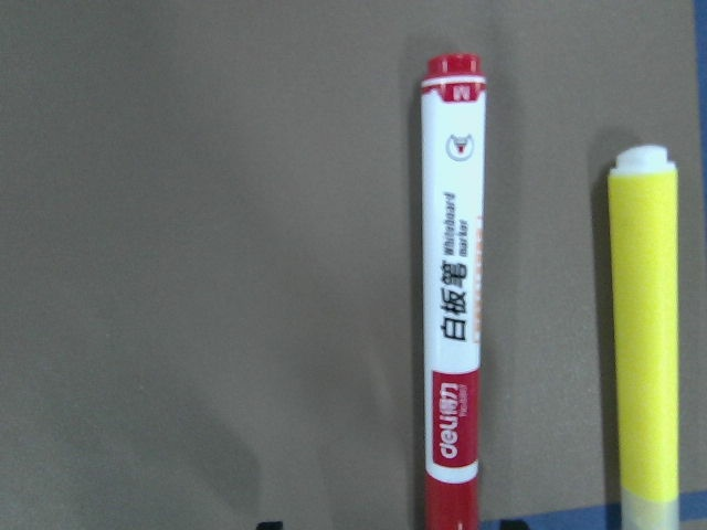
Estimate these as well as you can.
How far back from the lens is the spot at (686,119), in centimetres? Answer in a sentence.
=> Measured from the camera, the spot at (686,119) is 14 cm away.
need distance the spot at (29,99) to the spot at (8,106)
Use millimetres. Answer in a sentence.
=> The distance of the spot at (29,99) from the spot at (8,106) is about 6 mm.
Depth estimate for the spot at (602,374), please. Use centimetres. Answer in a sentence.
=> In camera coordinates, the spot at (602,374) has a depth of 15 cm.
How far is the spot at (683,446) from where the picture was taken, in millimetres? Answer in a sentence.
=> The distance from the camera to the spot at (683,446) is 157 mm.
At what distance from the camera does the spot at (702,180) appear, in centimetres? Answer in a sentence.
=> The camera is separated from the spot at (702,180) by 14 cm.
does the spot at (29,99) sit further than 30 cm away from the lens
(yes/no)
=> No.
